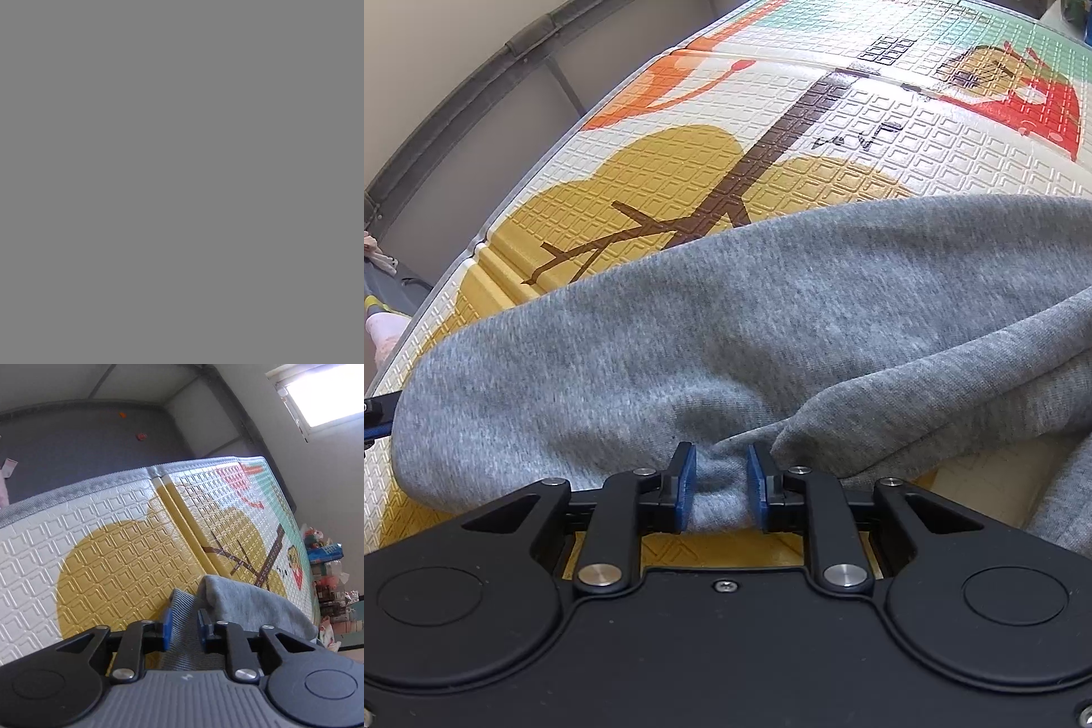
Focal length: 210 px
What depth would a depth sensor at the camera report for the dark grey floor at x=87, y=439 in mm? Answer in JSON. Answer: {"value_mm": 971}
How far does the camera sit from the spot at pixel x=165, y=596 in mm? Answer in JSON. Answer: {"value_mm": 200}
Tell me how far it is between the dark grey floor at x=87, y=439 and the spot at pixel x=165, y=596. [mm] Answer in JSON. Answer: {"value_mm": 1129}
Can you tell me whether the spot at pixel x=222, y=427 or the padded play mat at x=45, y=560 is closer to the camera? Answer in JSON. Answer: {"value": "padded play mat at x=45, y=560"}
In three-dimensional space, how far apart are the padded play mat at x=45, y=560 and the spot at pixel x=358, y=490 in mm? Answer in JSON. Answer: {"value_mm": 1653}
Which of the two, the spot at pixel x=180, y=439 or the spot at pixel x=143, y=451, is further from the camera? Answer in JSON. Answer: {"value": "spot at pixel x=180, y=439"}
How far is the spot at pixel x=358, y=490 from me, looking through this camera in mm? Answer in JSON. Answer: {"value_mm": 1030}
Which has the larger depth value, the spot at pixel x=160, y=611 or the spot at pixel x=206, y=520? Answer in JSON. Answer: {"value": "spot at pixel x=206, y=520"}
